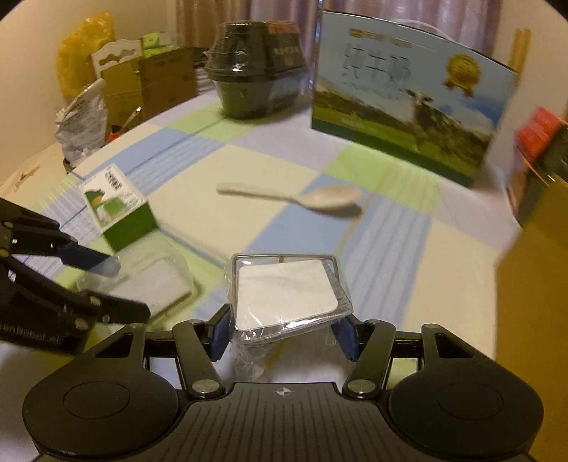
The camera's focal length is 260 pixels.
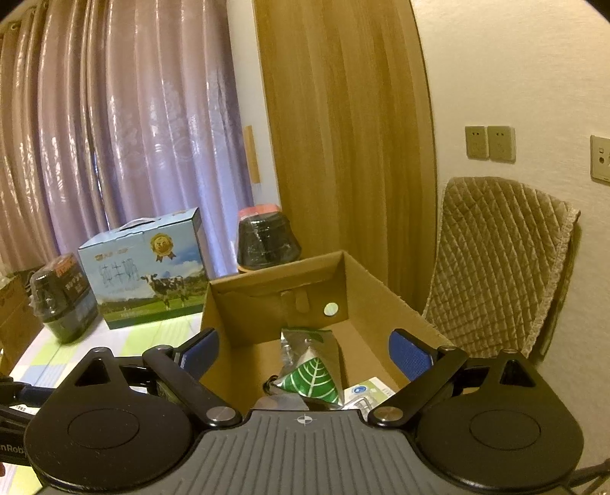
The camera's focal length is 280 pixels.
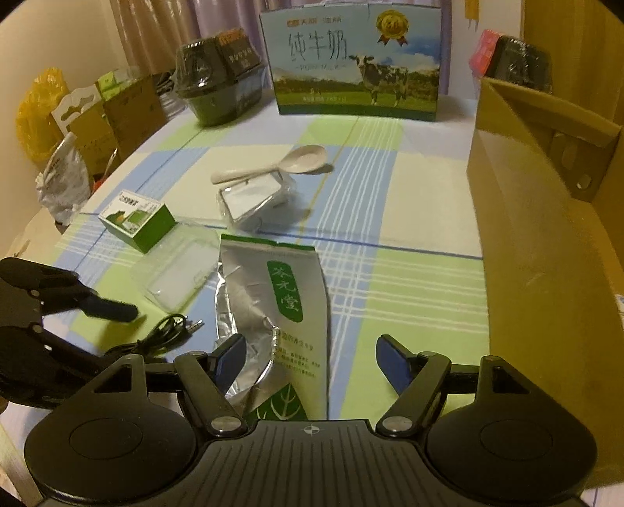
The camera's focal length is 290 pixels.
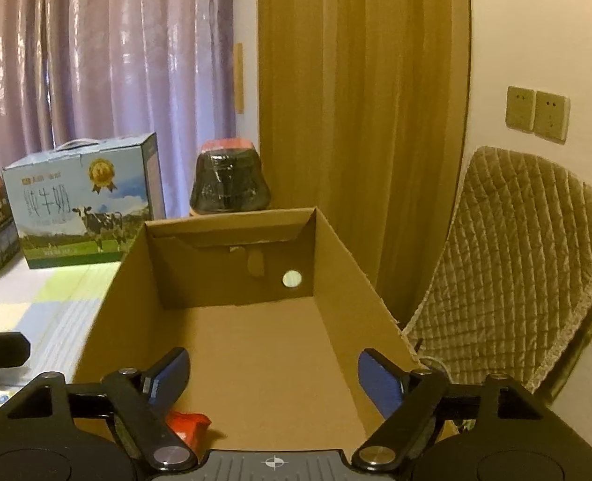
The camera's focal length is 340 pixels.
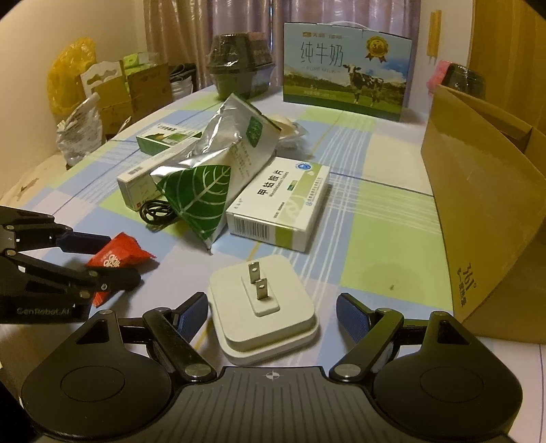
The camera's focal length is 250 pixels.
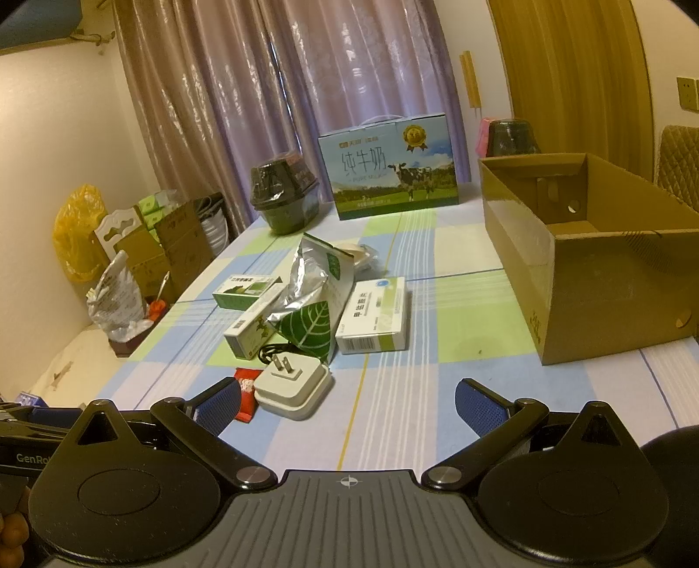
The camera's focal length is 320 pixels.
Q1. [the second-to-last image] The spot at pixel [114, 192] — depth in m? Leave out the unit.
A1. 0.290

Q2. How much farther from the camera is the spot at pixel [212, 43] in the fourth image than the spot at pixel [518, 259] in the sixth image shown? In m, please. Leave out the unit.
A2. 0.914

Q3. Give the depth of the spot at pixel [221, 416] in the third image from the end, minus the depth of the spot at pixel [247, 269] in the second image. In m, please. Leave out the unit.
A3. -0.231

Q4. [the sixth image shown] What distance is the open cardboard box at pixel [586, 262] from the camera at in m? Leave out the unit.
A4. 0.202

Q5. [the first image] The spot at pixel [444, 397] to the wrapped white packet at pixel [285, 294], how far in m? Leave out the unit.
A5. 0.092

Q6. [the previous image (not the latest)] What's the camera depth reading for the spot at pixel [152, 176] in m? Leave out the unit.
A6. 0.197

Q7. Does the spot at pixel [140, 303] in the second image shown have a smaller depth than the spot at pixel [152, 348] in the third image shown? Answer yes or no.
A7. No

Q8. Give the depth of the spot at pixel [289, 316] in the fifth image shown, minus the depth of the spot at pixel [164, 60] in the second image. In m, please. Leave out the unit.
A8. -0.970

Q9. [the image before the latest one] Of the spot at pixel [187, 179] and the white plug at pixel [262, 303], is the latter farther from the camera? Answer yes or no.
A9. No

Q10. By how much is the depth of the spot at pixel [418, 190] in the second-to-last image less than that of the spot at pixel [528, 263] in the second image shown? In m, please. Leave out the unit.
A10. 0.184

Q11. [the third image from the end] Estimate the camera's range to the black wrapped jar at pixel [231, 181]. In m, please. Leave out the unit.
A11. 0.494

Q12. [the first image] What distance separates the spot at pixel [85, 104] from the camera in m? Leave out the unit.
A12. 0.710

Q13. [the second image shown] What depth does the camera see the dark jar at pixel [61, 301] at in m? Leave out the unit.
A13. 0.456

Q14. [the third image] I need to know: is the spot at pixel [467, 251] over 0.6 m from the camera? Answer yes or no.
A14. No

